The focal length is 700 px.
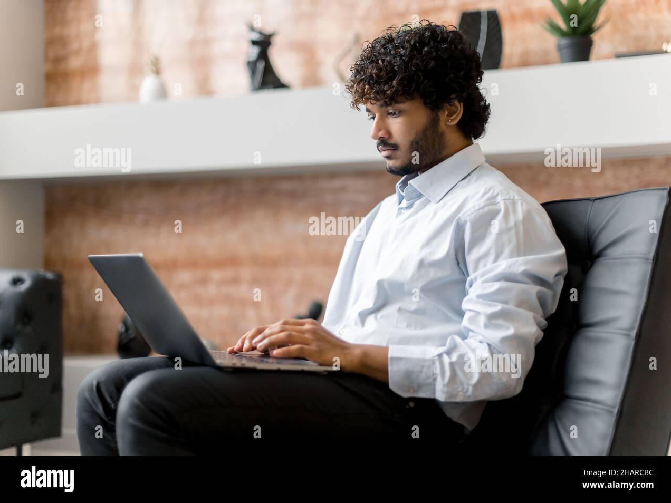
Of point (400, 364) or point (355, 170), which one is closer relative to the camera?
point (400, 364)

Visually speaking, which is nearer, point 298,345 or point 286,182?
point 298,345

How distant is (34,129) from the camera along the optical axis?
2.99 metres

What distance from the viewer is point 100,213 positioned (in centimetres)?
328

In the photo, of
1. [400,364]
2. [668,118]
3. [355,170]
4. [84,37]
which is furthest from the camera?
[84,37]

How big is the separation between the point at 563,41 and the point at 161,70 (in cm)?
174

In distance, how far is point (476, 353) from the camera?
1131 millimetres

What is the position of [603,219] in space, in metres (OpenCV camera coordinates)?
(0.48, -0.06, 1.26)

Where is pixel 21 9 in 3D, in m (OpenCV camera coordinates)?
(-1.47, -1.13, 3.28)

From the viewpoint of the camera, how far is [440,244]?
1286 mm

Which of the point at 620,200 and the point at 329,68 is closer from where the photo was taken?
the point at 620,200

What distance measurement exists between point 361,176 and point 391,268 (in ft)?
5.15

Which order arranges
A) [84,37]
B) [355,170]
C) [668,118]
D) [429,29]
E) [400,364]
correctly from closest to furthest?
1. [400,364]
2. [429,29]
3. [668,118]
4. [355,170]
5. [84,37]

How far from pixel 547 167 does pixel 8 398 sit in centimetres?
205

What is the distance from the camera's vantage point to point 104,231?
3.26 metres

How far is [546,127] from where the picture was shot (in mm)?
2299

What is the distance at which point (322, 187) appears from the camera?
9.63 feet

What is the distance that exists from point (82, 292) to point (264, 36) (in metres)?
1.48

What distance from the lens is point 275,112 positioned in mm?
2631

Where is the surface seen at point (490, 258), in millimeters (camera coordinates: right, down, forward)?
(264, 11, 1190)

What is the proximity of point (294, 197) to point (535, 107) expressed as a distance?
110 cm

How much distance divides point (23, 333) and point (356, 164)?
4.31ft

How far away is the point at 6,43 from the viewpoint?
319 centimetres
